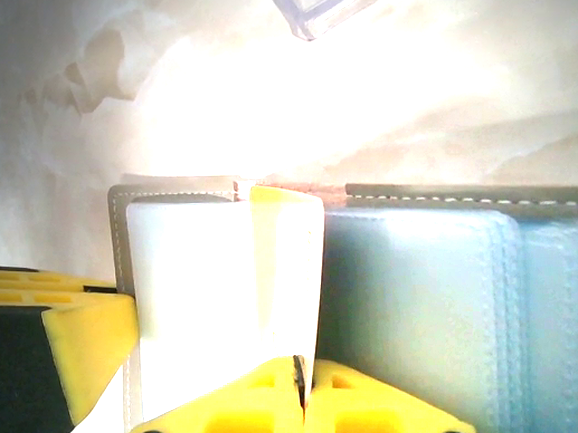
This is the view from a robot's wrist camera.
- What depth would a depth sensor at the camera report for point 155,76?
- Roughly 0.143 metres
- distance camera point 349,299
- Roughly 0.093 metres
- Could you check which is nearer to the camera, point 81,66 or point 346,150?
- Point 346,150
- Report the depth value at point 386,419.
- Roughly 0.069 metres
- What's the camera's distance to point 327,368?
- Roughly 0.085 metres
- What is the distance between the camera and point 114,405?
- Roughly 0.182 metres
